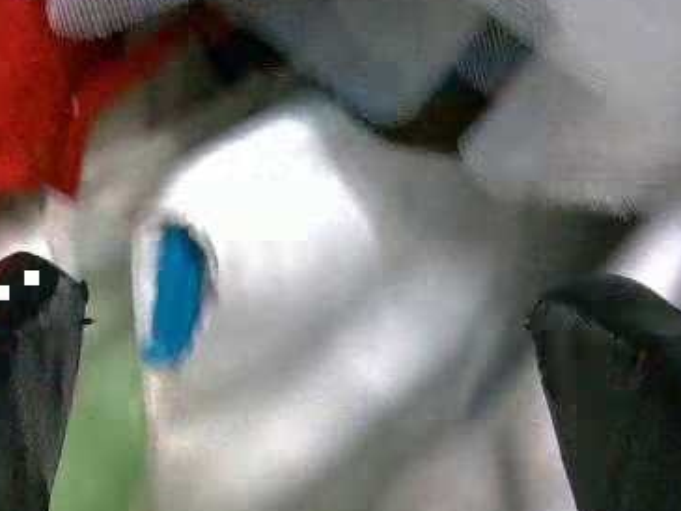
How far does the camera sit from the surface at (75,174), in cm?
around 15.9 cm
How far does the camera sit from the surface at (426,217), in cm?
around 18.5 cm
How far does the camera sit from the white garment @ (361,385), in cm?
around 18.8 cm
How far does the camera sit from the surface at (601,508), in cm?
around 9.0 cm
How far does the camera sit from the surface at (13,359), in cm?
around 7.0 cm
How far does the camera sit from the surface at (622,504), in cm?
around 8.5 cm
